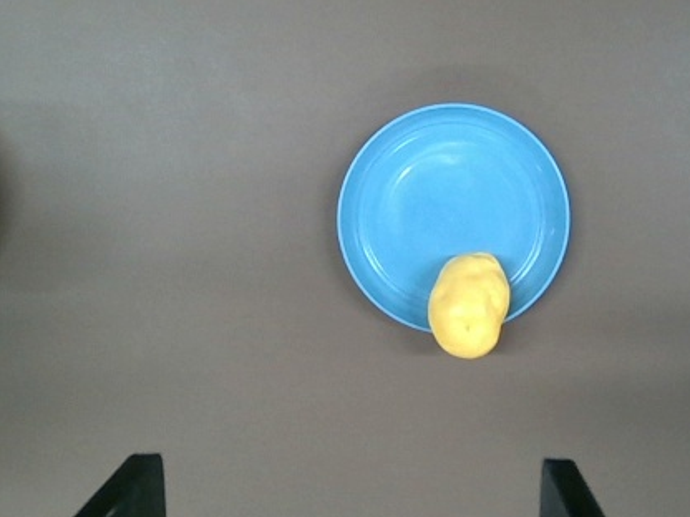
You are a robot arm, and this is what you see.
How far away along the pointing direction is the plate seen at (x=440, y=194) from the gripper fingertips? 416 mm.
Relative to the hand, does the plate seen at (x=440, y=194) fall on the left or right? Right.
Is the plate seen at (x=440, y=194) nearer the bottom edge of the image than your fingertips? No.
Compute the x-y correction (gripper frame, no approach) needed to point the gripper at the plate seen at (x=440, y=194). 50 mm to the right, 52 mm up.
